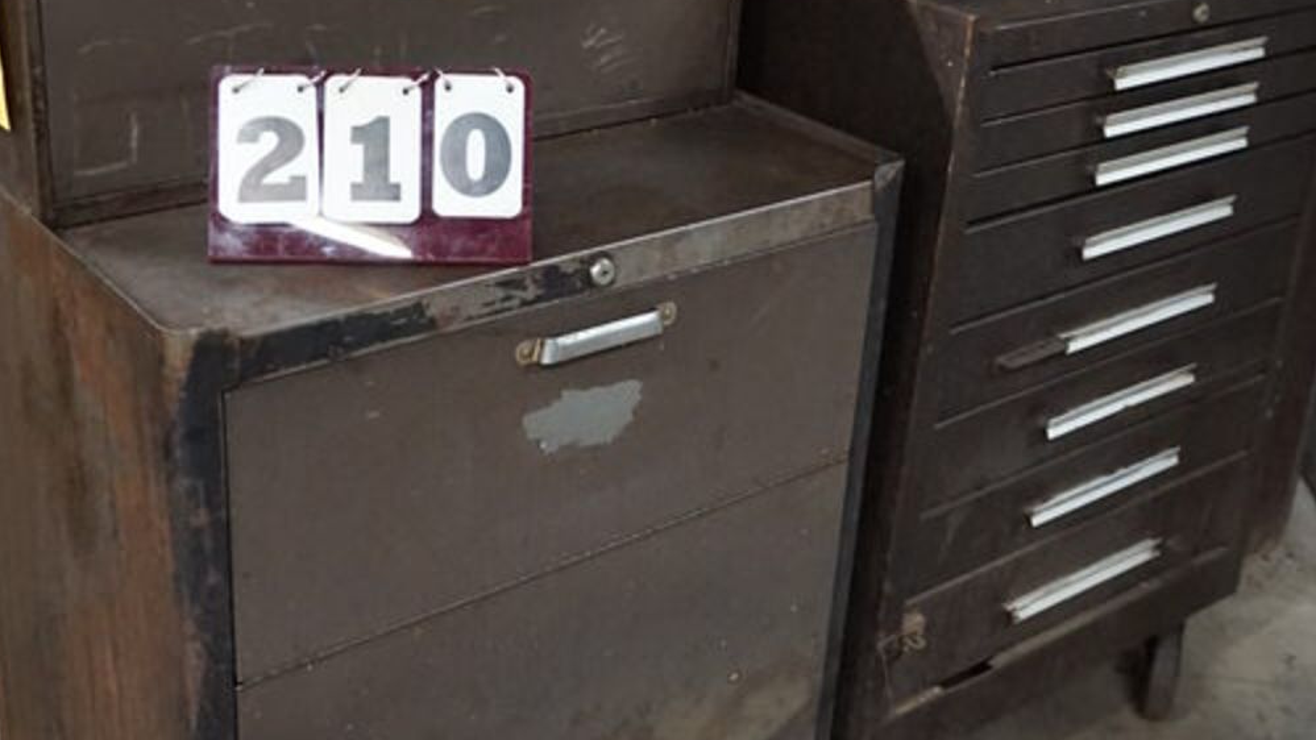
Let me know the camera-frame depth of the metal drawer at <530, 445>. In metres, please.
1.717 metres.
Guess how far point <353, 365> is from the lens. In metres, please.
1.578 metres.
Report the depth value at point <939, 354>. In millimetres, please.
2032 millimetres.
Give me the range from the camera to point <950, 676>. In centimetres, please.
226.0 centimetres.
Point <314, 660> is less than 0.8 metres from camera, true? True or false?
False.
